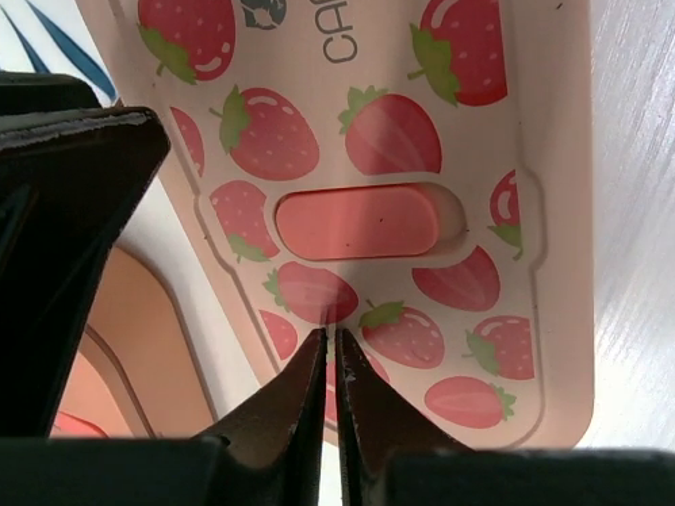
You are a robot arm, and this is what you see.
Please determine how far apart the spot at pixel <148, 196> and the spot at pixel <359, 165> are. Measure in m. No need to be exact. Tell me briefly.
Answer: About 0.13 m apart.
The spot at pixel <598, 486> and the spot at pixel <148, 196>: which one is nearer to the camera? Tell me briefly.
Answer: The spot at pixel <598, 486> is closer.
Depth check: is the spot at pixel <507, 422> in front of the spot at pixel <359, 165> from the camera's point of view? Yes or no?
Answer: No.
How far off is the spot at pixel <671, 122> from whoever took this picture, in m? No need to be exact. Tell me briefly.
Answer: Depth: 0.13 m.
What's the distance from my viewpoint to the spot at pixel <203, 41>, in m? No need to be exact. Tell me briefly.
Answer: Around 0.11 m.
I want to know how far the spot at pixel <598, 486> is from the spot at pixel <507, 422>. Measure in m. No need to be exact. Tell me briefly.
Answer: Just about 0.12 m.
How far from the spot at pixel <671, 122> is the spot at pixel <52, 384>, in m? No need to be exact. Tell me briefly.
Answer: Somewhere around 0.15 m.
